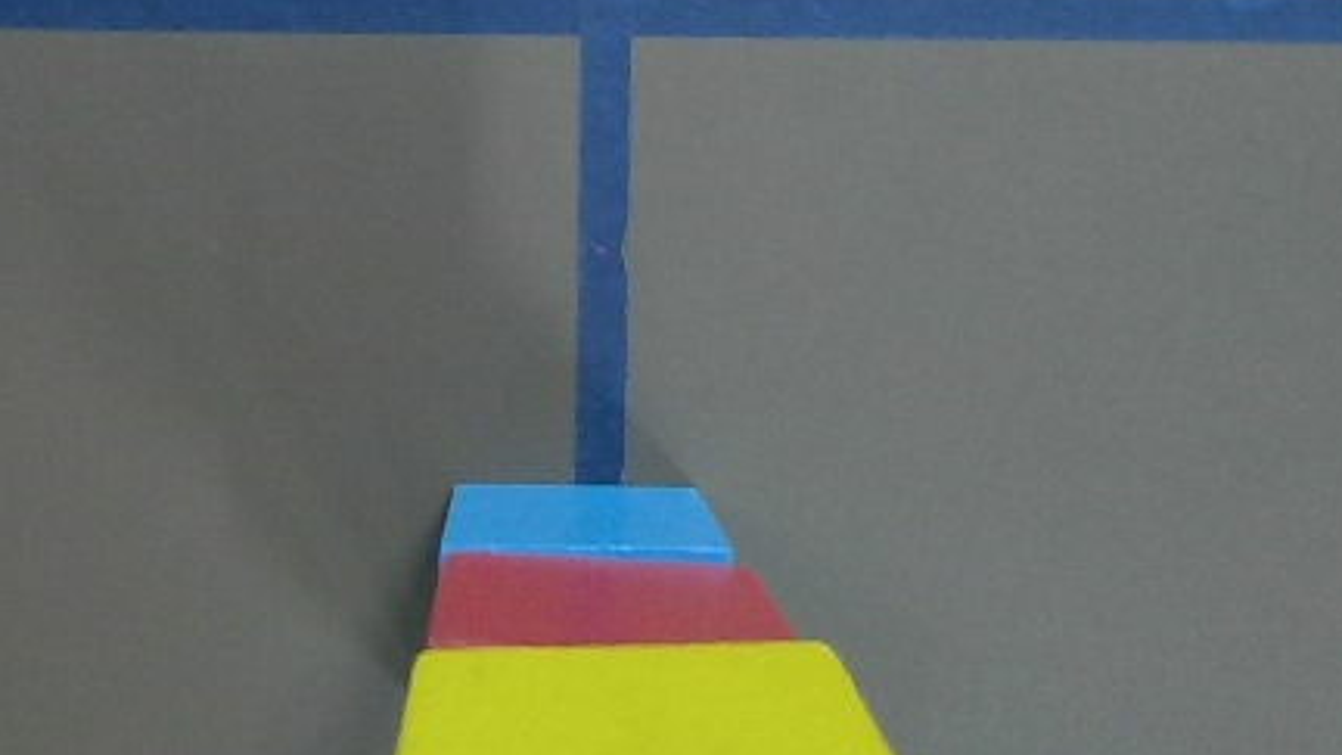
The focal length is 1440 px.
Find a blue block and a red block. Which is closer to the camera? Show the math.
Blue block: pixel (625, 523), depth ≈ 25.2 cm
Red block: pixel (495, 601), depth ≈ 20.9 cm
Comparison: 20.9 < 25.2
Closer: red block
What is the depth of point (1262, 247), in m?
0.282
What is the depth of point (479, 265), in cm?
28.0
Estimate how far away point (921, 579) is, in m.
0.283
